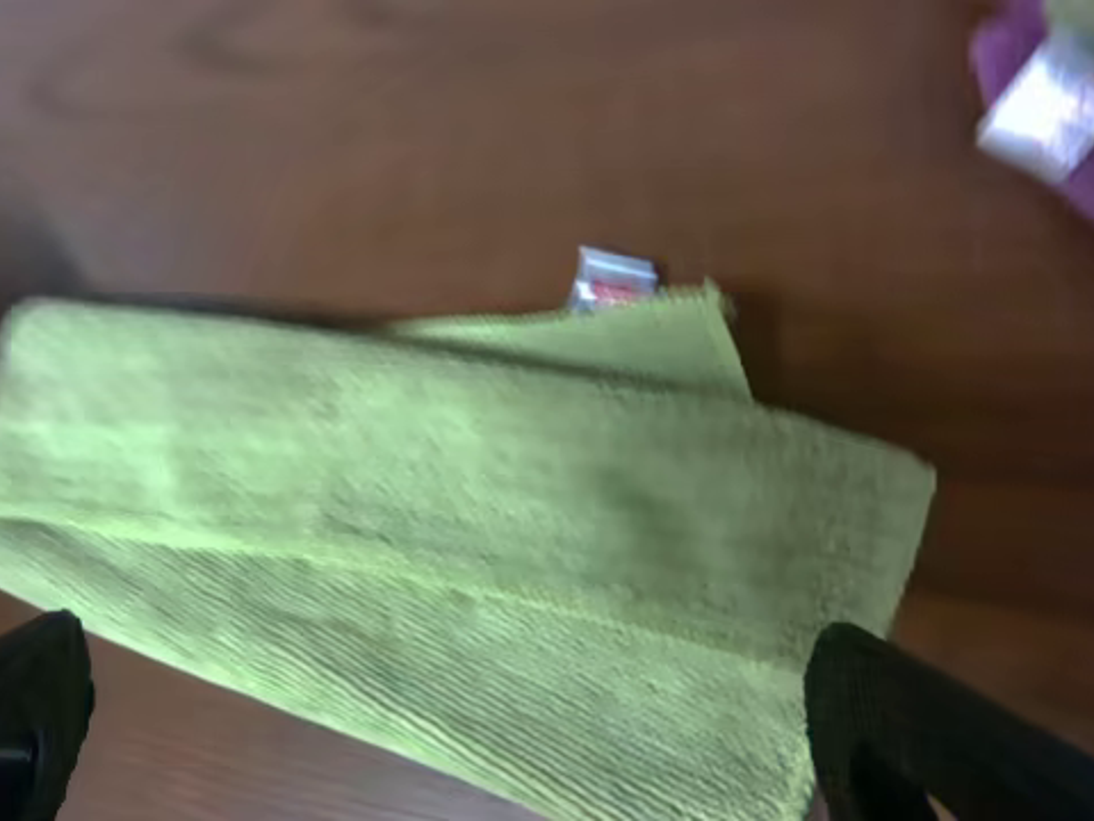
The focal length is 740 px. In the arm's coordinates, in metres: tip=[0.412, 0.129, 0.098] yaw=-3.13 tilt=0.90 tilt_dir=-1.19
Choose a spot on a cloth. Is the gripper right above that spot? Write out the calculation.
Cloth: pixel (497, 546)
Going straight down, the gripper lands at: (619, 693)
Error right in the image ~ -0.029 m
Error up in the image ~ 0.038 m
Image right, in the arm's axes = (cos(yaw), sin(yaw)) = (cos(-3.13), sin(-3.13)) = (-1.000, -0.012)
Image up, in the arm's axes = (-sin(yaw), cos(yaw)) = (0.012, -1.000)
Move = error right * image right + error up * image up = -0.029 * (-1.000, -0.012) + 0.038 * (0.012, -1.000) = (0.029, -0.038) m
Target = tip + move = (0.412, 0.129) + (0.029, -0.038) = (0.441, 0.091) m
Distance to move = sqrt(0.029**2 + (-0.038)**2) = 0.048 m
Lined up (within 0.02 m)? 0.048 >= 0.02, so no
